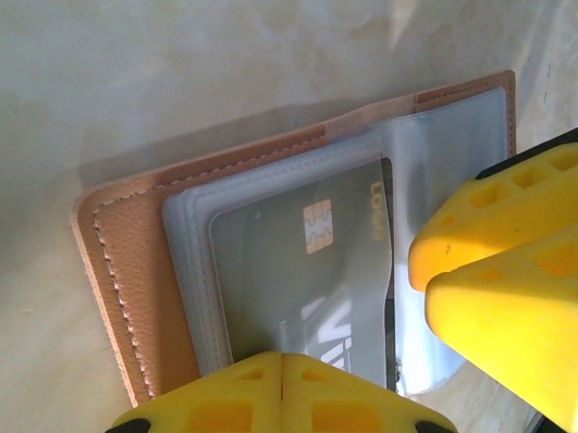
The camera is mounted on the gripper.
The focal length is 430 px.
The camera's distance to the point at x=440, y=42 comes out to 14.9 centimetres.
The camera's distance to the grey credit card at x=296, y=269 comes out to 9.5 centimetres.
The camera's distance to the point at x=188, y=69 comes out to 8.4 centimetres.
